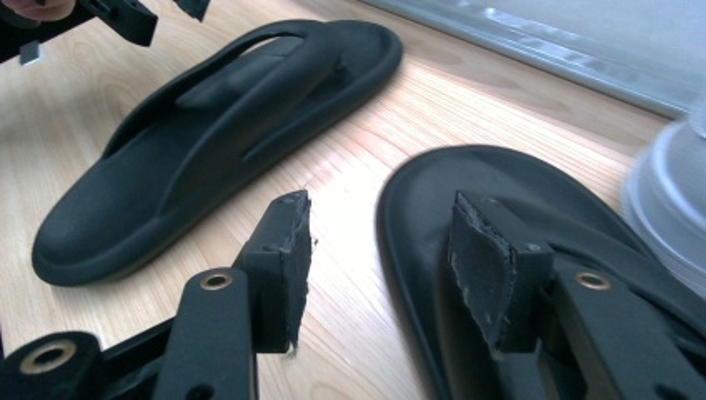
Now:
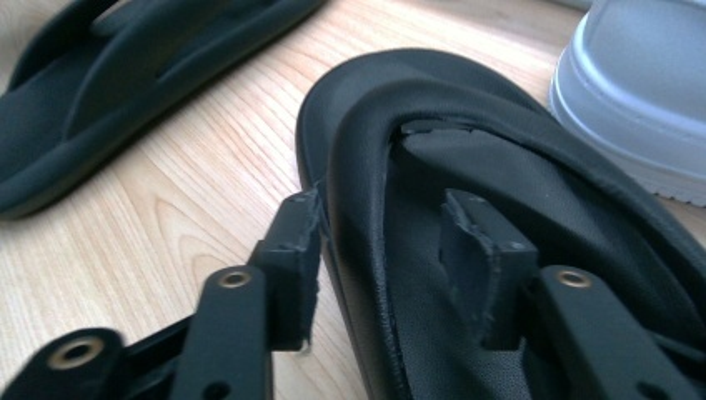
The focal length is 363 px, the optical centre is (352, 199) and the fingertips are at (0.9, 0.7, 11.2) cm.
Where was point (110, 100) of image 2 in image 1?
[201, 178]
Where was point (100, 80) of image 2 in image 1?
[195, 161]
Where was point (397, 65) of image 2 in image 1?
[472, 161]
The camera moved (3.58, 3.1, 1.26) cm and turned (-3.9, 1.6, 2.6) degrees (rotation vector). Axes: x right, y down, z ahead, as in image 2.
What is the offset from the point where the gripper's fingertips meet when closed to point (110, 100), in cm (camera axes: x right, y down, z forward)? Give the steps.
In image 1: (201, 178)
Lens distortion: small
Corrected for the turn = (201, 178) rotated by (3.9, -1.6, -2.6) degrees = (187, 160)
Shift in x = 187 - 110 = 77 px
Pixels from centre = 187 - 352 = -165 px
Depth = (focal length * move right - pixels from centre * move ahead) / shift = (363 * 3.58 - (-165) * 1.26) / 77 = (1299.54 - (-207.9)) / 77 = 1507.44 / 77 = 19.6 cm
Right of the camera = (x - centre x) * depth / focal length = (110 - 352) * 19.6 / 363 = -13.1 cm
Down from the camera = (y - centre y) * depth / focal length = (100 - 199) * 19.6 / 363 = -5.3 cm
Offset = (right, down, depth) - fingertips = (-13.1, -5.3, 19.6) - (0.9, 0.7, 11.2) = (-14.0, -6.0, 8.4) cm
If I closed now, would that point be between the fingertips? no
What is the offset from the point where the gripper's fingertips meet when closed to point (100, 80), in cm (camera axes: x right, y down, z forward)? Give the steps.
In image 1: (195, 161)
Lens distortion: small
Corrected for the turn = (195, 161) rotated by (3.9, -1.6, -2.6) degrees = (179, 143)
Shift in x = 179 - 100 = 79 px
Pixels from centre = 179 - 352 = -173 px
Depth = (focal length * move right - pixels from centre * move ahead) / shift = (363 * 3.58 - (-173) * 1.26) / 79 = (1299.54 - (-217.98)) / 79 = 1517.52 / 79 = 19.2 cm
Right of the camera = (x - centre x) * depth / focal length = (100 - 352) * 19.2 / 363 = -13.3 cm
Down from the camera = (y - centre y) * depth / focal length = (80 - 199) * 19.2 / 363 = -6.3 cm
Offset = (right, down, depth) - fingertips = (-13.3, -6.3, 19.2) - (0.9, 0.7, 11.2) = (-14.2, -7.0, 8.0) cm
If I closed now, would that point be between the fingertips? no
